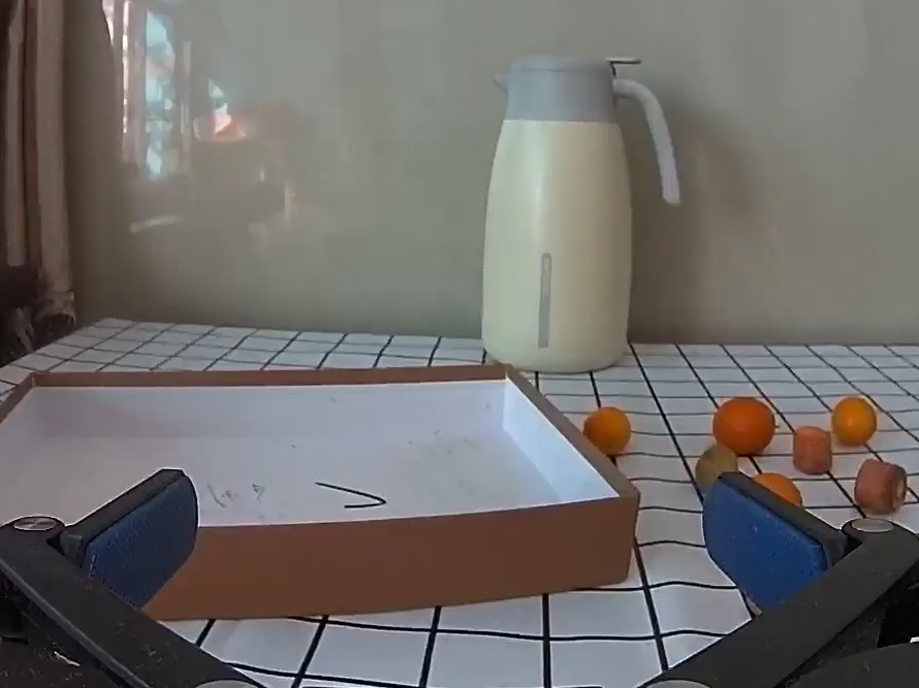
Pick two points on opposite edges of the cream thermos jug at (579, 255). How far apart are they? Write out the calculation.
Actual span ≈ 26.9 cm
Opposite edges: (573, 370), (591, 59)
Apparent span = √((591 − 573)² + (370 − 59)²) = 312 px
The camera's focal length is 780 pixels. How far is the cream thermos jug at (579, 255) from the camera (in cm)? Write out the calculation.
Depth = focal length × actual span ÷ apparent span = 780 × 26.9 ÷ 312 = 67.2 cm
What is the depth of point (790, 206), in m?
0.761
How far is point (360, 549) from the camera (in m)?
0.309
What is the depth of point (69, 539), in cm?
9.1
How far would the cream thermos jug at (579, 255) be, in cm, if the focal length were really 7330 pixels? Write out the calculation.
Depth = focal length × actual span ÷ apparent span = 7330 × 26.9 ÷ 312 = 632.0 cm
